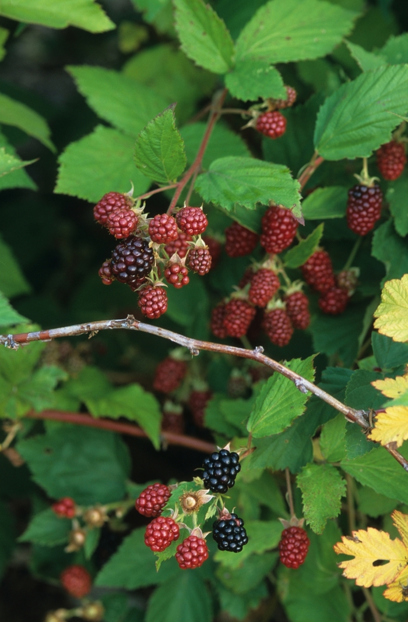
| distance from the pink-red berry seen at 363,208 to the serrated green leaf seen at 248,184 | 60 mm |
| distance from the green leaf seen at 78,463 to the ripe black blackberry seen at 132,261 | 183 mm |
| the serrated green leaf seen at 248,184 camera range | 345 mm |
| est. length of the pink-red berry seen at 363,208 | 22 mm |
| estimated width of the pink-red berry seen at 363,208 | 15 mm |
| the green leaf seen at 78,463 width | 38 mm |
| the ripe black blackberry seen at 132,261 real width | 17 mm |
